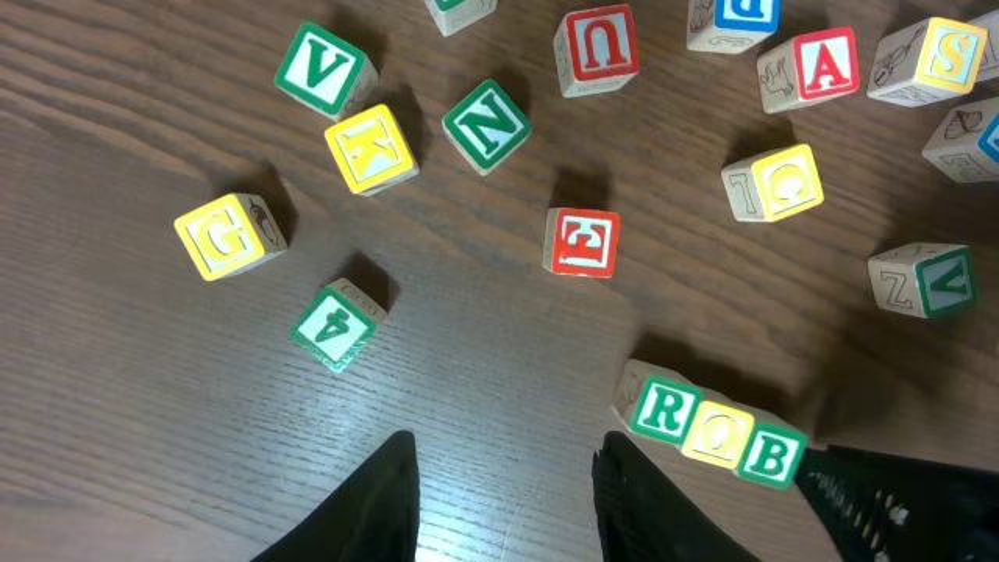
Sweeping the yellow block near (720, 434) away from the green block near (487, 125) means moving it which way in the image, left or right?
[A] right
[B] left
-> A
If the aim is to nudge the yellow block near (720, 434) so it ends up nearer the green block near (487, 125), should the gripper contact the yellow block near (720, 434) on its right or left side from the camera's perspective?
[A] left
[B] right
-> B
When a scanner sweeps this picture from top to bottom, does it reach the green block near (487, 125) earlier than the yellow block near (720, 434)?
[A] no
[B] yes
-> B
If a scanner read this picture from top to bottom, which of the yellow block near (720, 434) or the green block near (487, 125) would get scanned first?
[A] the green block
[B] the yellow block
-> A
